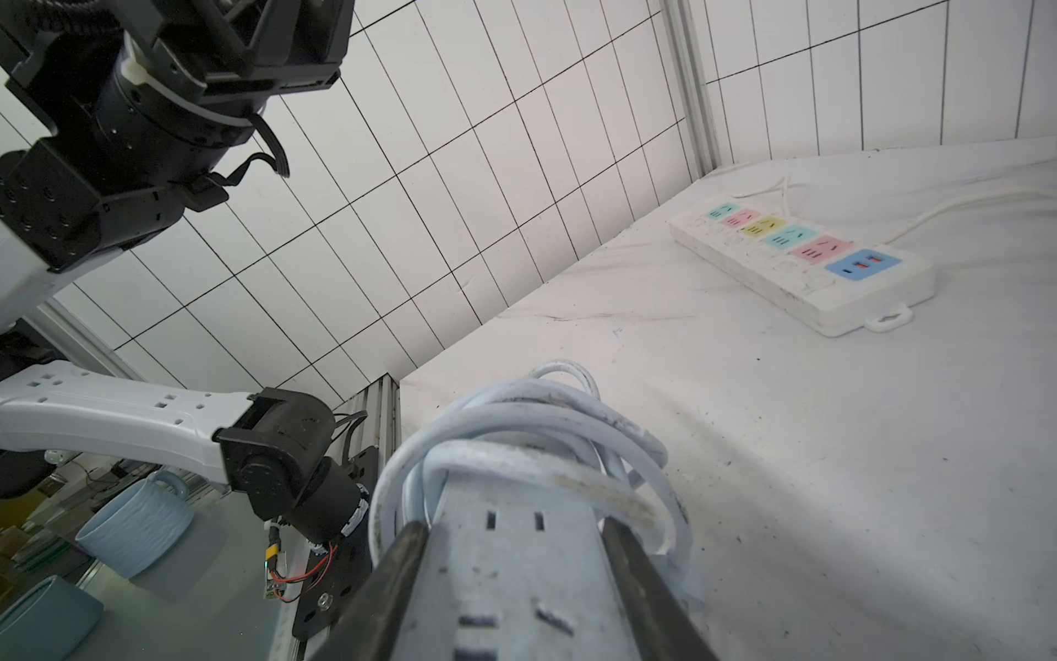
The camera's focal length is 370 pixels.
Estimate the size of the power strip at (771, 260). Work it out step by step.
True span ≈ 27.6 cm
Opposite edges: (671, 226), (910, 309)
Apparent span = √((910 - 671)² + (309 - 226)²) = 253 px
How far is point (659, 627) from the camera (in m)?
0.06
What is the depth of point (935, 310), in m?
0.27
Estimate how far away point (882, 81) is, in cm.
44.3
